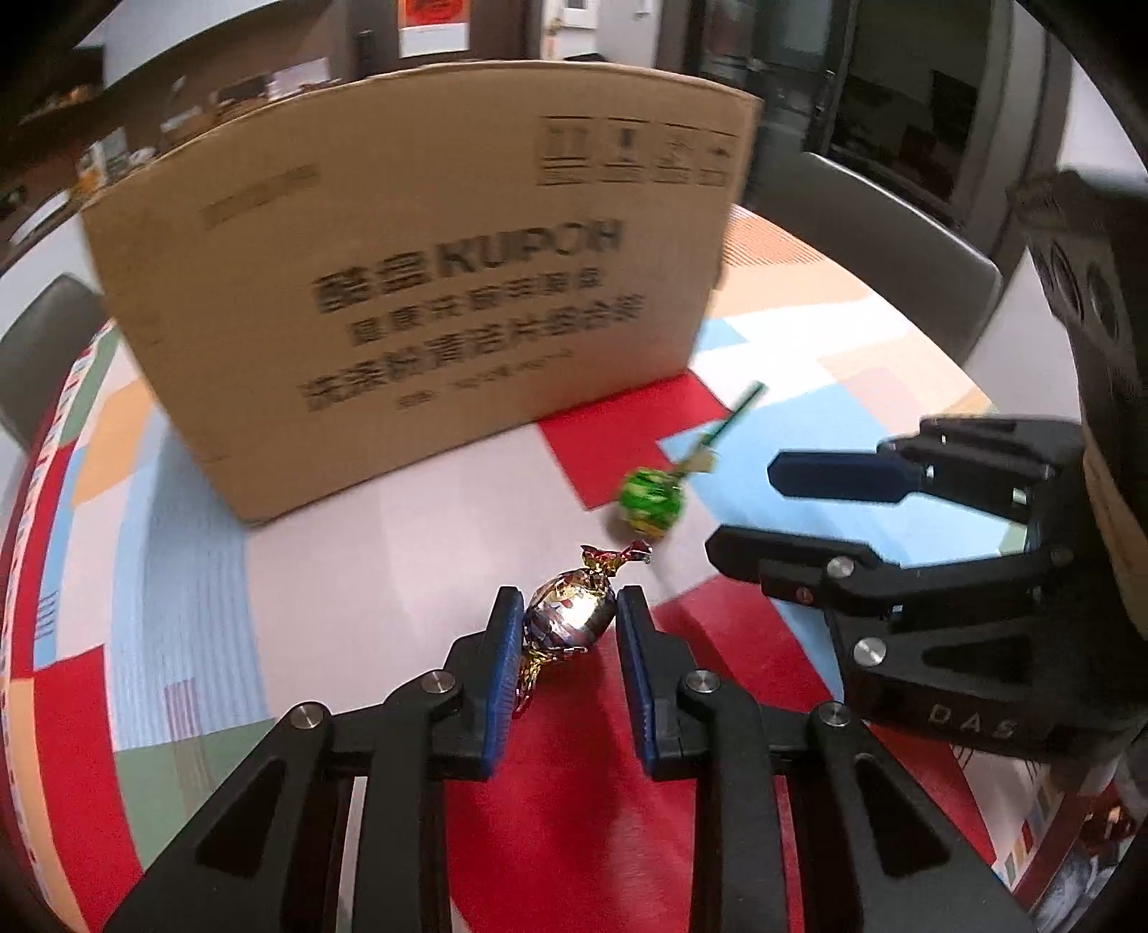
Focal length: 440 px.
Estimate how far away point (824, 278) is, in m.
0.34
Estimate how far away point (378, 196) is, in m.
0.09
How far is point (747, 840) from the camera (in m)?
0.04
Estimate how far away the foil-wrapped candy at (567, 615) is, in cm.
12.4
